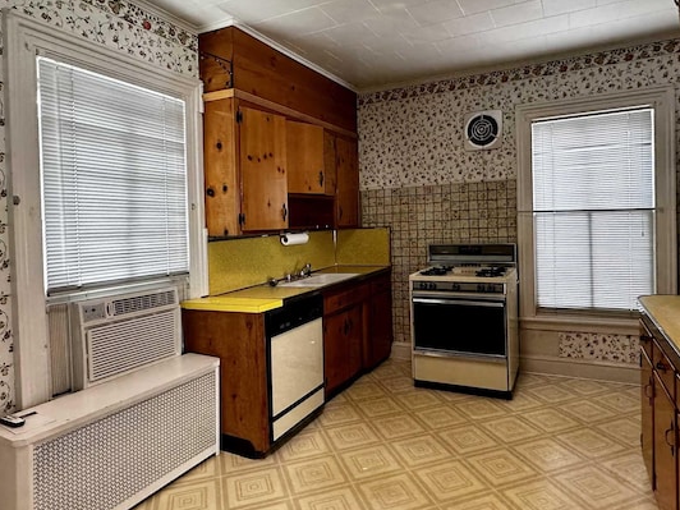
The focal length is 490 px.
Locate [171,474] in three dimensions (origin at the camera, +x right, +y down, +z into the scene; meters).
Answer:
(-0.88, 1.16, 2.55)

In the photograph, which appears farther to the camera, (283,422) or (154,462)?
(283,422)

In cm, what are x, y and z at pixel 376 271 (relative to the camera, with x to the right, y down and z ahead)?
(33, 15, 438)

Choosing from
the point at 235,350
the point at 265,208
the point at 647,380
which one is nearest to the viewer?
the point at 647,380

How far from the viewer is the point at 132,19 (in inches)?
109

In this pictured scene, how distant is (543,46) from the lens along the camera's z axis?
146 inches

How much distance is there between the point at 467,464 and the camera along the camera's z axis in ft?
8.64

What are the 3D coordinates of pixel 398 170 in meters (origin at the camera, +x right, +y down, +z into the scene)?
(0.56, -0.80, 4.64)

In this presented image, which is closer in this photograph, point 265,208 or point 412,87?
point 265,208

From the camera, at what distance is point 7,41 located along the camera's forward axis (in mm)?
2176

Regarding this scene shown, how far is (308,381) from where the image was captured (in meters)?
3.23

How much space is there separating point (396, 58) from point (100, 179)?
244cm

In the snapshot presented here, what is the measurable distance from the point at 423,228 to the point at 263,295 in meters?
1.97

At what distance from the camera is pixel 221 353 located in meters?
2.89

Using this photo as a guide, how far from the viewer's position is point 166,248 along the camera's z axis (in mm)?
2985

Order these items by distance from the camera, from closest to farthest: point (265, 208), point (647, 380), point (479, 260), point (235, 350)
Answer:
point (647, 380) < point (235, 350) < point (265, 208) < point (479, 260)

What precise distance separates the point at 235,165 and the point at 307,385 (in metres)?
1.49

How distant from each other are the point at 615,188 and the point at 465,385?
1.97 m

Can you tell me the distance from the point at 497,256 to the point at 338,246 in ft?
5.22

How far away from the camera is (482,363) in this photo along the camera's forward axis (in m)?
3.62

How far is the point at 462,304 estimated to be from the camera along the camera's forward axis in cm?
364

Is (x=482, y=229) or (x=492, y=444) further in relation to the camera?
(x=482, y=229)

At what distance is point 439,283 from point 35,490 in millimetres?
2754
